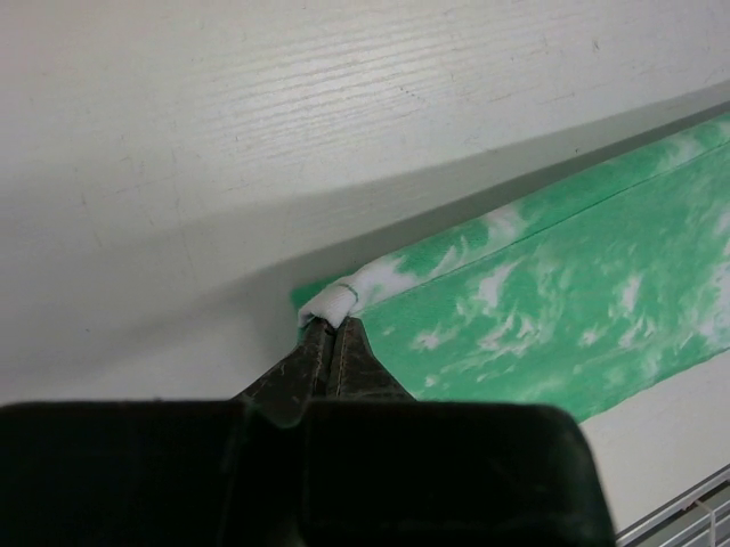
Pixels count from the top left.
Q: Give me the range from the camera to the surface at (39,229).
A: 166 mm
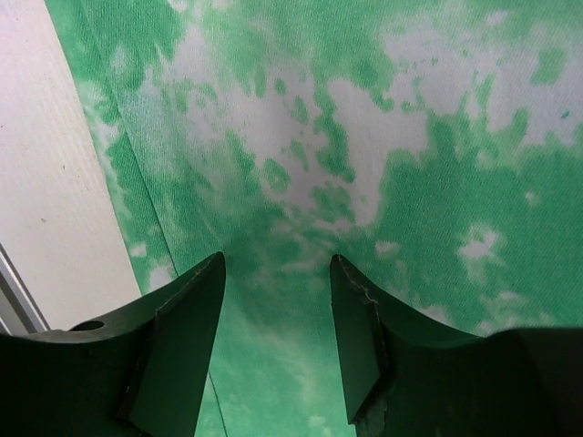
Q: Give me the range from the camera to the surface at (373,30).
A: 105 mm
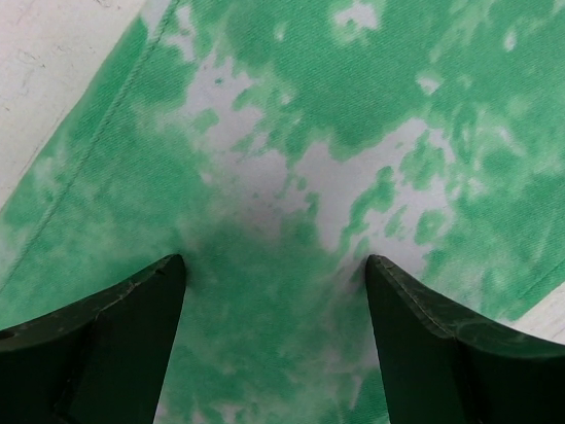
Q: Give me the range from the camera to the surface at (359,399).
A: 158 mm
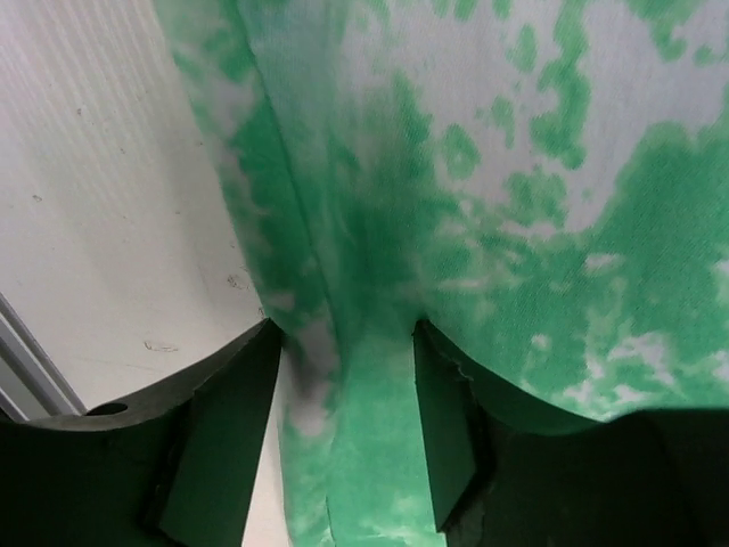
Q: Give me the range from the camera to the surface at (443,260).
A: 128 mm
